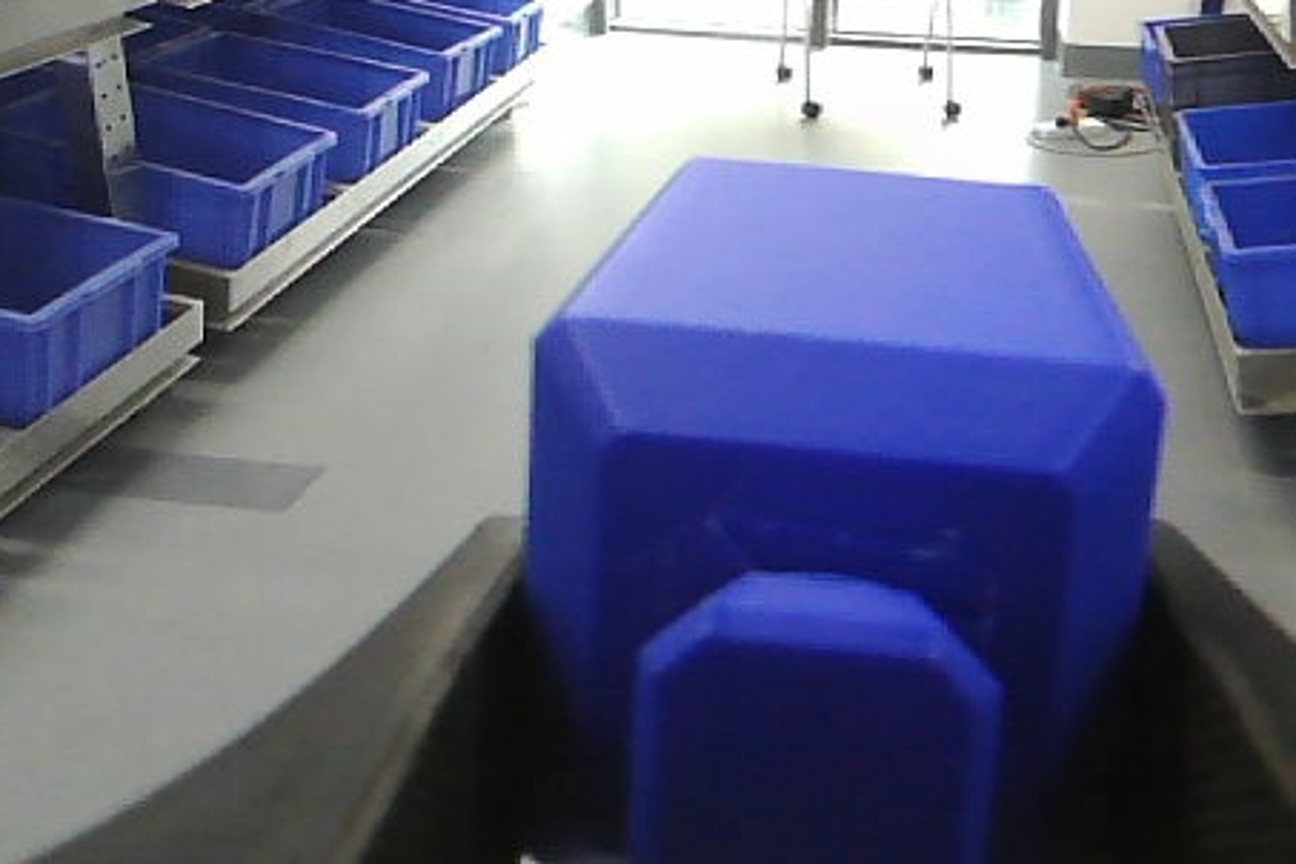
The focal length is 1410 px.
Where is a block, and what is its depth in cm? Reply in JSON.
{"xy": [848, 459], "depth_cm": 9.4}
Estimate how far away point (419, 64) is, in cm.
325.3
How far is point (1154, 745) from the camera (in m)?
0.10
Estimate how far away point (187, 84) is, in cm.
284.7
